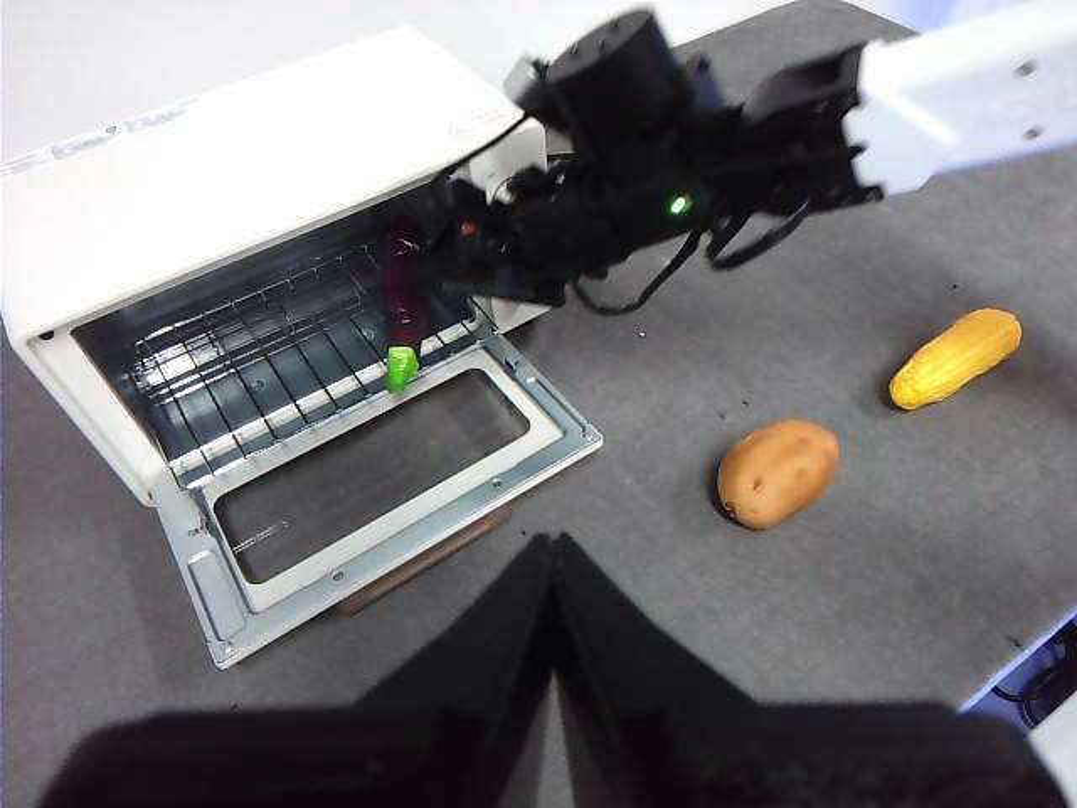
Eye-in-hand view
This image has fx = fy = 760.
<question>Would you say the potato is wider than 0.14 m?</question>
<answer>no</answer>
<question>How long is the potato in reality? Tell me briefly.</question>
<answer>I'd say 0.091 m.</answer>
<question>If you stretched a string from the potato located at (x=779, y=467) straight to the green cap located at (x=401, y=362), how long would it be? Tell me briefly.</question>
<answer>My estimate is 0.271 m.</answer>
